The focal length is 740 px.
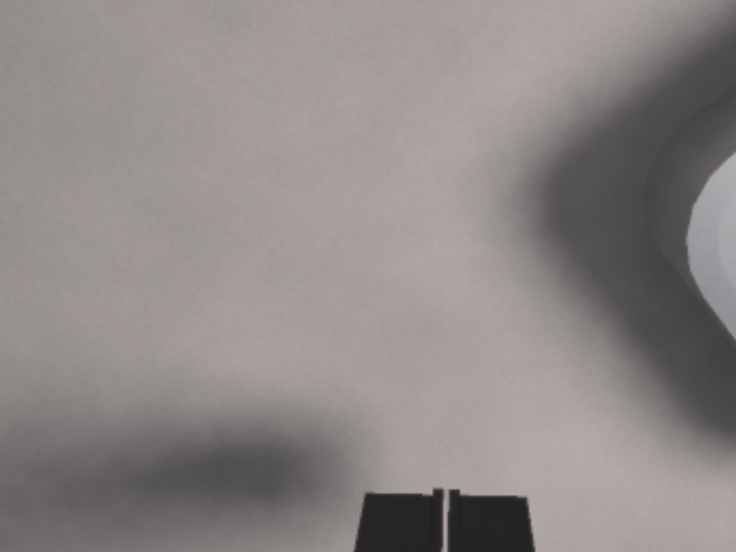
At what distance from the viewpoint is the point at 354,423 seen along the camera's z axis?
0.144m

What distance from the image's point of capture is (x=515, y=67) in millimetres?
118

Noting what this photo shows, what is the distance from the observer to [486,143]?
0.404 feet

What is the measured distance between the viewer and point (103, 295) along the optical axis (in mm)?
140

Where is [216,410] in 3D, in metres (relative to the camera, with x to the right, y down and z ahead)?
(-0.028, 0.025, 0.146)

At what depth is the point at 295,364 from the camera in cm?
14.1

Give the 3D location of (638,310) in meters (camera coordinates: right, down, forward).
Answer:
(0.049, 0.006, 0.131)

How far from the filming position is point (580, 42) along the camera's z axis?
0.116 m

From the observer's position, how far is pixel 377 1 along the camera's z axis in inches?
4.61

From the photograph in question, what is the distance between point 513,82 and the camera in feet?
0.391

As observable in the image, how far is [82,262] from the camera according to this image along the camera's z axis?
138mm
